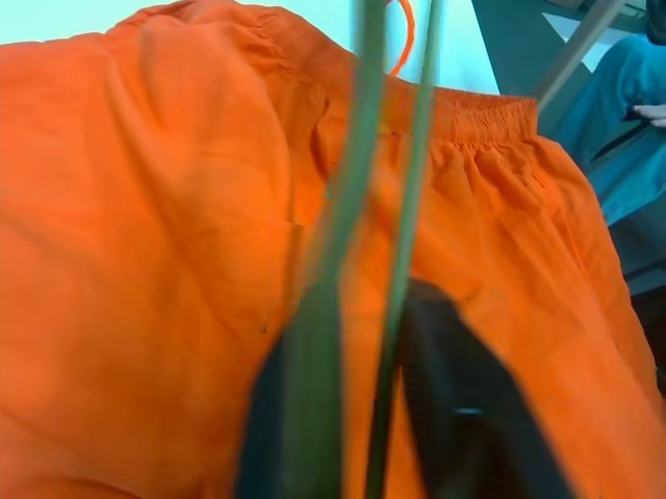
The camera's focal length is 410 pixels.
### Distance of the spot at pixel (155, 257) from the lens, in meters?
0.174 meters

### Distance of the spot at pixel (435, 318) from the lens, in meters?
0.079 meters

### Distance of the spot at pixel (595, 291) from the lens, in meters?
0.220 meters

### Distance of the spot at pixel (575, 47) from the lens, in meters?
0.654 meters

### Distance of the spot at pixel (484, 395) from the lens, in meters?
0.065 meters

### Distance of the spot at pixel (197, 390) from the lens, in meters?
0.150 meters

